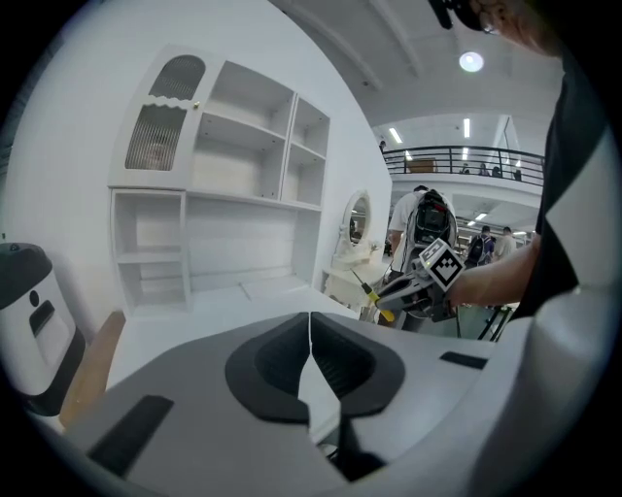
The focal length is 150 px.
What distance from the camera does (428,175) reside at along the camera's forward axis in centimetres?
339.6

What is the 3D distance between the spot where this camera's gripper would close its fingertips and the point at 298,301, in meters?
0.721

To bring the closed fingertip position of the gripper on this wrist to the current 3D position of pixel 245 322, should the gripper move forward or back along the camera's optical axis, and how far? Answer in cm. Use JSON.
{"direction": "forward", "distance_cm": 43.5}

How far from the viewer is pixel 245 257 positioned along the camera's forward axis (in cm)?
86.7

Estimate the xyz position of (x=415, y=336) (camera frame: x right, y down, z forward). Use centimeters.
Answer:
(6.1, 5.2, 6.6)

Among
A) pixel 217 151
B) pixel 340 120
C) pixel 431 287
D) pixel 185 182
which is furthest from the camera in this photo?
pixel 340 120

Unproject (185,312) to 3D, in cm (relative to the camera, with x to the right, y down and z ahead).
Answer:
(-54.8, 28.8, 49.3)

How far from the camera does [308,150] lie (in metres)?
0.718

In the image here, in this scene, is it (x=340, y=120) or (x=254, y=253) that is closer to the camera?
(x=254, y=253)

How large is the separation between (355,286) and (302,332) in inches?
45.37

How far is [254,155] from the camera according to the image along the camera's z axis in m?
0.751

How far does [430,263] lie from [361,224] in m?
1.594

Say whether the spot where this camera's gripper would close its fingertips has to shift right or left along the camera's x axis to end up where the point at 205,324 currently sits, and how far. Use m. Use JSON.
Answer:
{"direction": "left", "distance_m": 0.427}

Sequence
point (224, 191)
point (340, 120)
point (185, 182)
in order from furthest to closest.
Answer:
point (340, 120) → point (224, 191) → point (185, 182)

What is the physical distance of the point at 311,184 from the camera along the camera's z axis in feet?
2.984

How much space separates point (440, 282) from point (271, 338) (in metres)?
0.291

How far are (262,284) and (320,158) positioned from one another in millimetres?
859

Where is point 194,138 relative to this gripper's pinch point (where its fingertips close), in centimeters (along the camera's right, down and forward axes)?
(-42.6, -44.6, 26.4)

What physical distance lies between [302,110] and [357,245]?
55.95 inches

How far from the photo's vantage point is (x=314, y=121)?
0.815m

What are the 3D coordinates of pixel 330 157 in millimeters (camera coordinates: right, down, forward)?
(182, -790, 1177)

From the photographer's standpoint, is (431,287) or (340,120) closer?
(431,287)

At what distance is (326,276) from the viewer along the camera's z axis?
4.772ft

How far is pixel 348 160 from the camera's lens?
1.348 m

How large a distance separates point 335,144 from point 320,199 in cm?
75.8

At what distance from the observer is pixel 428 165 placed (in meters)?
3.615

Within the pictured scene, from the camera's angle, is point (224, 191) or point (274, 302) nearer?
point (224, 191)
